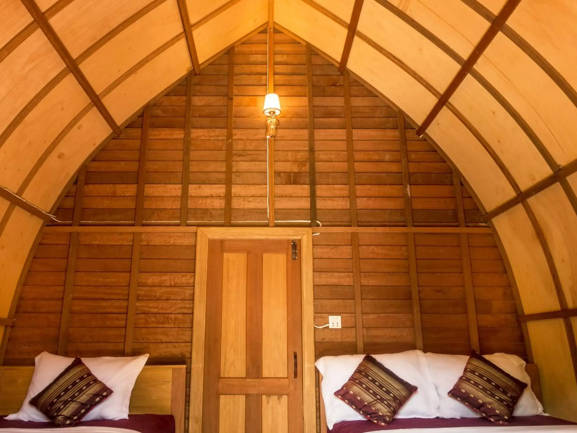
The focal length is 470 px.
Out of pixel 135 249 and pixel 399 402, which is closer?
pixel 399 402

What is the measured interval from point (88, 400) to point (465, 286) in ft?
10.3

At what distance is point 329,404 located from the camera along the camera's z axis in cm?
351

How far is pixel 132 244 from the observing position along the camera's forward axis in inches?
162

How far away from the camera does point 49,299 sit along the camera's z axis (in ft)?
13.0

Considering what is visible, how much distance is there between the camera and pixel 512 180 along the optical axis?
382cm

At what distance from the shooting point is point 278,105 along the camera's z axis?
4191 mm

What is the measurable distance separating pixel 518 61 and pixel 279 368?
2847 millimetres

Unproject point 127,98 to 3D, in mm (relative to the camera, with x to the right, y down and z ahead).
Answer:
(-1429, -1045, 4140)

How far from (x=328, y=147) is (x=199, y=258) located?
1.58m

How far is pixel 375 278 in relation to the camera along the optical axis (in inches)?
163

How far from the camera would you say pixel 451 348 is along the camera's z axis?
402cm

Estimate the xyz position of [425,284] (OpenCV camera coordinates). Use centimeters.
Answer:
(119, 60, 416)

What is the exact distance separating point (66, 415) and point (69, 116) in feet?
7.28

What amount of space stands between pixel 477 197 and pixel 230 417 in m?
2.89

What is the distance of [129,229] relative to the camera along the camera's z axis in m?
4.12

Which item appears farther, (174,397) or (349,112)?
(349,112)

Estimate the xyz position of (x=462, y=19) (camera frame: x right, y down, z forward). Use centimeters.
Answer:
(116, -132, 321)

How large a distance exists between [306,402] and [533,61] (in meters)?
2.94

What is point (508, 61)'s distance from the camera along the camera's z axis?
3.13 meters
